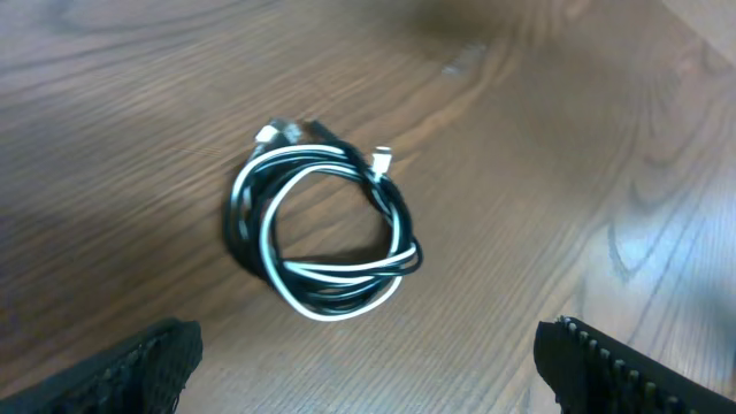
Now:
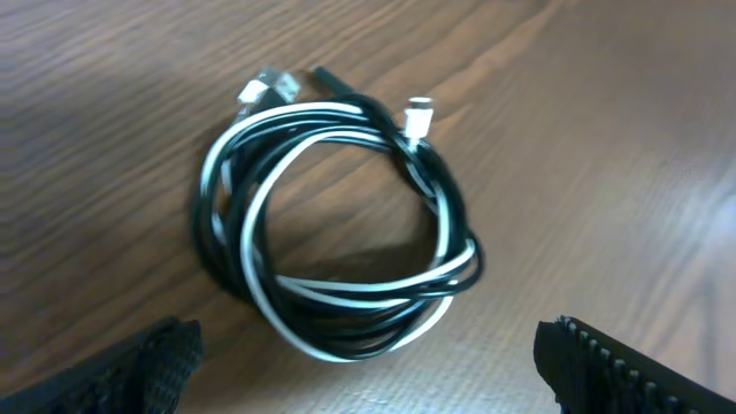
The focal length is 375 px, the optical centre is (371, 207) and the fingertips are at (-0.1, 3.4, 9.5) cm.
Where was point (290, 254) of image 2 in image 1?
[289, 247]
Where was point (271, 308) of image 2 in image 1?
[280, 280]
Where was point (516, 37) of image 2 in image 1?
[456, 105]
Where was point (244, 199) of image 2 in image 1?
[261, 208]
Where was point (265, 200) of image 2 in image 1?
[275, 210]
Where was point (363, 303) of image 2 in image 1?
[341, 278]
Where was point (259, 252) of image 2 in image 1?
[271, 243]
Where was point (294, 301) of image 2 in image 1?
[294, 277]
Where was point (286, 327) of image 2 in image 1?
[289, 293]
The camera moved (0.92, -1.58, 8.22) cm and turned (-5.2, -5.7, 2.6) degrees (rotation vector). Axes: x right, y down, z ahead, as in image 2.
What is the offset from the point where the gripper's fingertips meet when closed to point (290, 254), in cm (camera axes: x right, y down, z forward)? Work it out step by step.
Match in image 1: (289, 247)
Lens distortion: small
With the camera's turn undone = (289, 247) rotated by (5.2, 5.7, -2.6) degrees = (329, 215)
Parallax in x = 329 − 290 = 39 px
Pixels from centre = 329 − 371 = -42 px
Depth = (focal length × move right − pixels from centre × move ahead) ÷ parallax = (375 × 0.92 − (-42) × 8.22) ÷ 39 = (345 − (-345.24)) ÷ 39 = 690.24 ÷ 39 = 17.7 cm
Right of the camera = (x − centre x) × depth ÷ focal length = (290 − 371) × 17.7 ÷ 375 = -3.8 cm
Down from the camera = (y − centre y) × depth ÷ focal length = (254 − 207) × 17.7 ÷ 375 = 2.2 cm
From the fingertips = (right, down, depth) − fingertips = (-3.8, 2.2, 17.7) − (-0.1, 3.4, 9.5) = (-3.7, -1.2, 8.2) cm
Is that point where the fingertips would close? no
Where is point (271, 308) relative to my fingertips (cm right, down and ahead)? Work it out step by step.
Match in image 1: (280, 280)
Lens distortion: small
With the camera's turn undone = (280, 280) rotated by (5.2, 5.7, -2.6) degrees = (322, 247)
Parallax in y = 247 − 308 = -61 px
Pixels from centre = 247 − 207 = 40 px
Depth = (focal length × move down − pixels from centre × move ahead) ÷ parallax = (375 × (-1.58) − 40 × 8.22) ÷ (-61) = (-592.5 − 328.8) ÷ (-61) = -921.3 ÷ (-61) = 15.1 cm
Right of the camera = (x − centre x) × depth ÷ focal length = (271 − 371) × 15.1 ÷ 375 = -4.0 cm
Down from the camera = (y − centre y) × depth ÷ focal length = (308 − 207) × 15.1 ÷ 375 = 4.1 cm
From the fingertips = (right, down, depth) − fingertips = (-4.0, 4.1, 15.1) − (-0.1, 3.4, 9.5) = (-3.9, 0.7, 5.6) cm
Is that point where the fingertips would close? no
